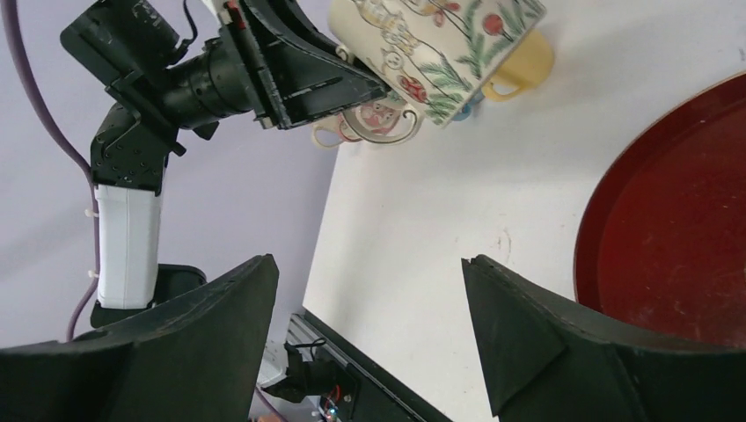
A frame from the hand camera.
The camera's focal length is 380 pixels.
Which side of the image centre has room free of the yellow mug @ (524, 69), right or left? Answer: left
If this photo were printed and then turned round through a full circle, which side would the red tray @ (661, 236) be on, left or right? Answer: right
